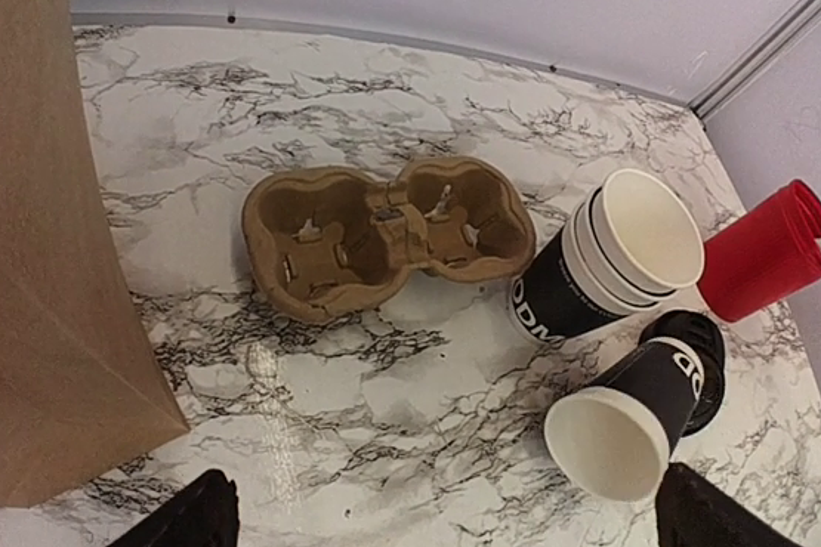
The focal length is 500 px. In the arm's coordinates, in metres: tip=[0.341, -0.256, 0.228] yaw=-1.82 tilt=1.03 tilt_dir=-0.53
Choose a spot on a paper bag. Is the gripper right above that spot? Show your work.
Paper bag: at (65, 398)
Going straight down, the gripper lands at: (294, 503)
Error right in the image ≈ -0.092 m
Error up in the image ≈ 0.017 m
Image right, in the arm's axes = (cos(yaw), sin(yaw)) = (cos(-1.82), sin(-1.82)) = (-0.247, -0.969)
Image up, in the arm's axes = (-sin(yaw), cos(yaw)) = (0.969, -0.247)
Move = error right × image right + error up × image up = -0.092 × (-0.247, -0.969) + 0.017 × (0.969, -0.247) = (0.039, 0.085) m
Goal = tip + move = (0.341, -0.256) + (0.039, 0.085) = (0.380, -0.171) m
Length of the move = √(0.039² + 0.085²) = 0.094 m
Lined up (within 0.02 m)? 0.094 ≥ 0.02, so no
